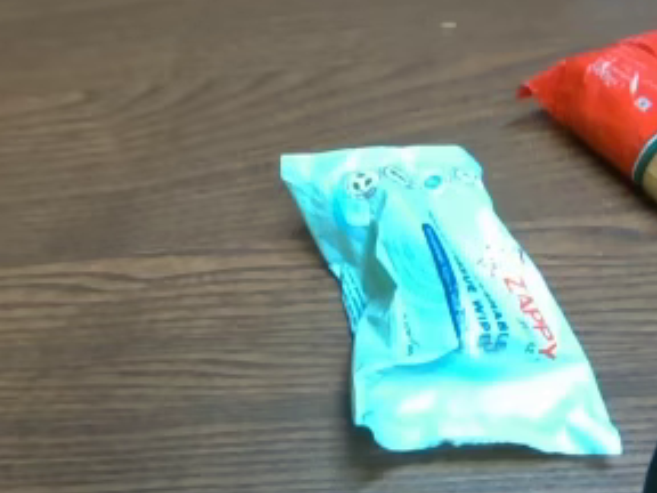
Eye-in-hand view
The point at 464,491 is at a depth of 238 millimeters.
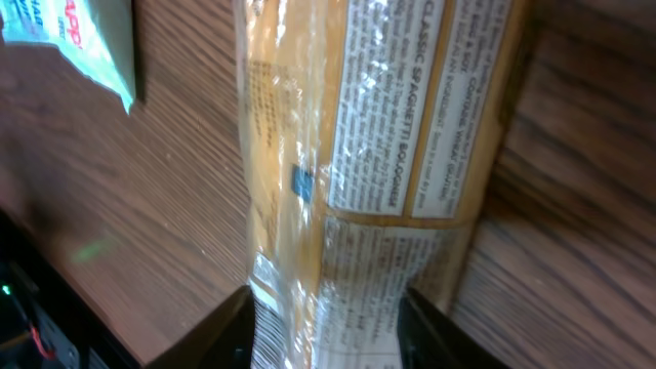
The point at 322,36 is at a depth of 76 millimeters.
